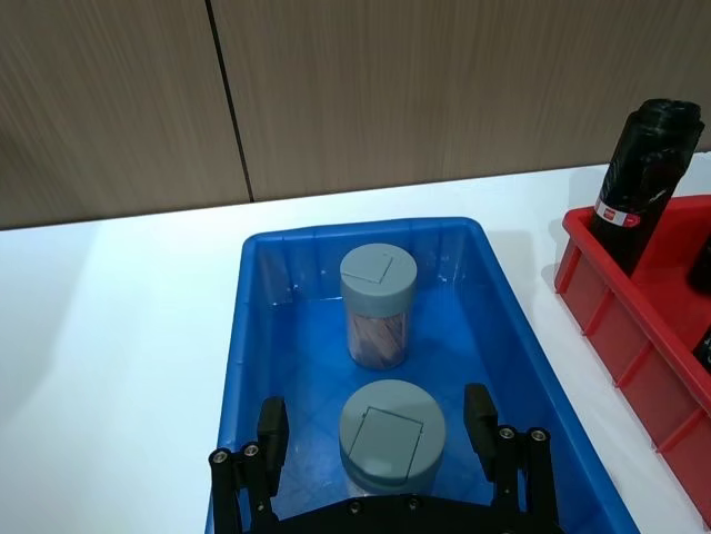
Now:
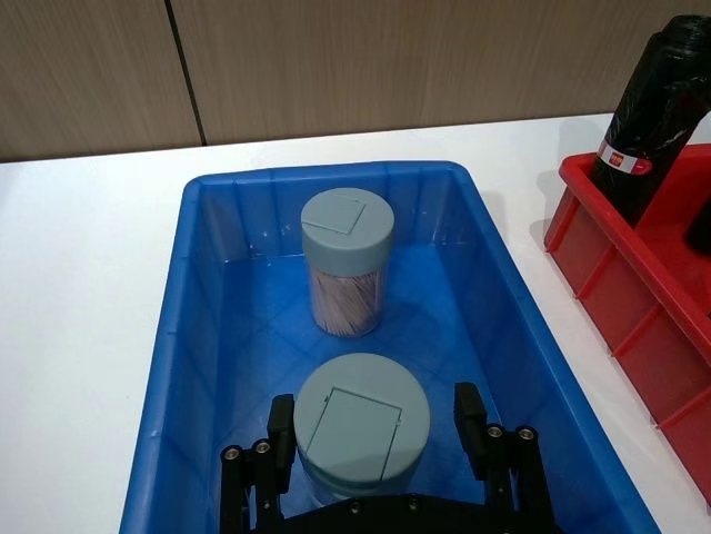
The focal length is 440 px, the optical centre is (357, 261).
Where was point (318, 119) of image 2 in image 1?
[350, 177]
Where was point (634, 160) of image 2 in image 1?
[625, 215]
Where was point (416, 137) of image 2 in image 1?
[437, 190]
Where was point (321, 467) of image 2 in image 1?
[361, 468]
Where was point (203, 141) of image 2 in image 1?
[251, 198]
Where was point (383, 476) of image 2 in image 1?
[409, 475]
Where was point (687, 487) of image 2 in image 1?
[685, 507]
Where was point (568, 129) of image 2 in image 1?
[576, 179]
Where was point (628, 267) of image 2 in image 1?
[624, 307]
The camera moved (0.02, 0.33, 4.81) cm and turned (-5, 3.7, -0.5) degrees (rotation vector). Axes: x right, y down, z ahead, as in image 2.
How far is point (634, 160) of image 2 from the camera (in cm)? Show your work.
Match in image 1: (625, 215)
Lens distortion: small
Without the rotation = (625, 215) rotated by (5, -3.7, 0.5) degrees = (591, 180)
Parallax in x = 591 − 634 = -43 px
Pixels from centre = 591 − 357 = 234 px
Depth = (focal length × move right − pixels from centre × move ahead) ÷ parallax = (440 × 0.02 − 234 × 4.81) ÷ (-43) = (8.8 − 1125.54) ÷ (-43) = -1116.74 ÷ (-43) = 26.0 cm
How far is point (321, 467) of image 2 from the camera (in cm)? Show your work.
Match in image 1: (361, 468)
Lens distortion: small
Without the rotation = (361, 468) rotated by (5, -3.7, 0.5) degrees = (331, 423)
Parallax in y = 423 − 467 = -44 px
Pixels from centre = 423 − 261 = 162 px
Depth = (focal length × move down − pixels from centre × move ahead) ÷ parallax = (440 × 0.33 − 162 × 4.81) ÷ (-44) = (145.2 − 779.22) ÷ (-44) = -634.02 ÷ (-44) = 14.4 cm
